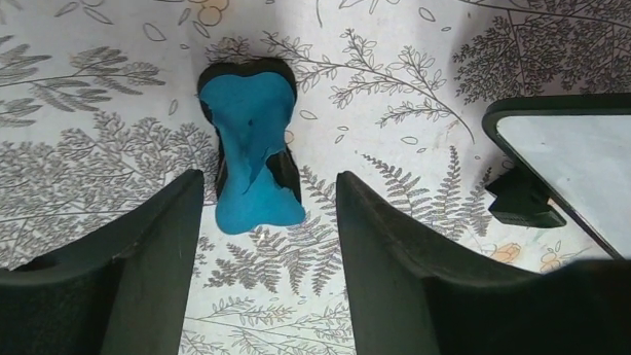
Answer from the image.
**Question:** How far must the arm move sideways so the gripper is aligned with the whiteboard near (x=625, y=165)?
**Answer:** 0.124 m right.

